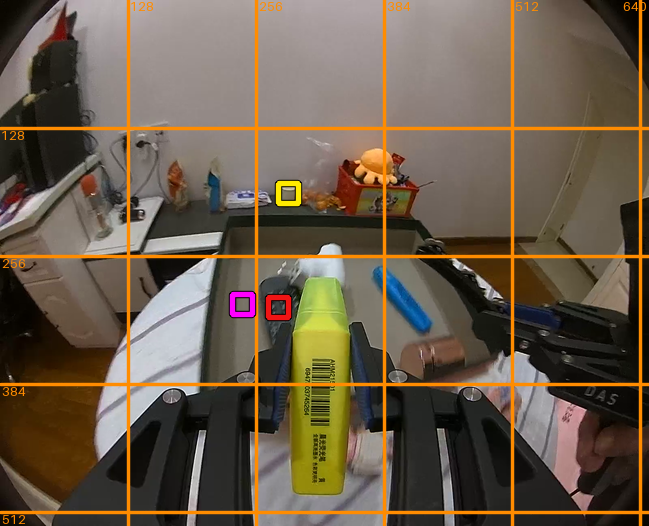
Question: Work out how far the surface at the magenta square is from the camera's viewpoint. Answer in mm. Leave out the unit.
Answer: 274

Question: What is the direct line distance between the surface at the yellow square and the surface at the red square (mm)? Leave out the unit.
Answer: 859

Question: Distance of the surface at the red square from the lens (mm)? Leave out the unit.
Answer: 253

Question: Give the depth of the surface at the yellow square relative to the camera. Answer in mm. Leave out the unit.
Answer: 1031

